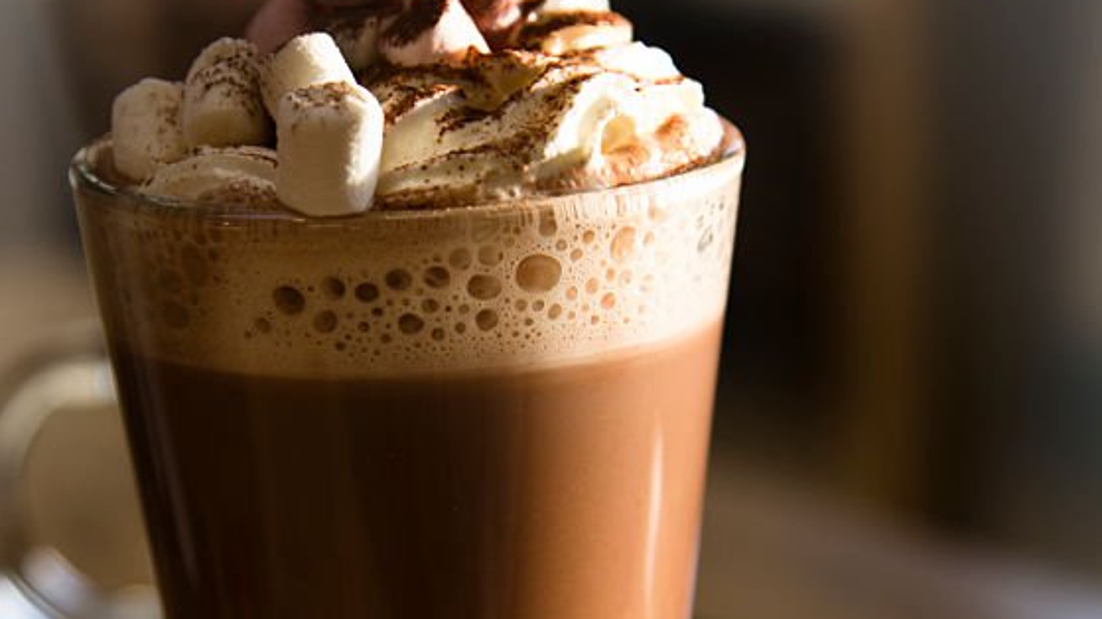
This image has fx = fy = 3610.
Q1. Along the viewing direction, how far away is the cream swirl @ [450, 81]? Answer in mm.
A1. Around 406 millimeters.

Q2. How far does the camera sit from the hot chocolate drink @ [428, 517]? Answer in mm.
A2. Roughly 420 millimeters.

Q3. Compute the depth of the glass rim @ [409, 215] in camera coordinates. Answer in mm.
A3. It's about 396 millimeters away.

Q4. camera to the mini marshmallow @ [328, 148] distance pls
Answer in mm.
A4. 393 millimeters from the camera.

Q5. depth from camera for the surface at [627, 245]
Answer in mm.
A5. That's 409 millimeters.

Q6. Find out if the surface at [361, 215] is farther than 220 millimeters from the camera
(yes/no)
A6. Yes.

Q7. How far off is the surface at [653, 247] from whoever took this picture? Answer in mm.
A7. The depth is 412 millimeters.

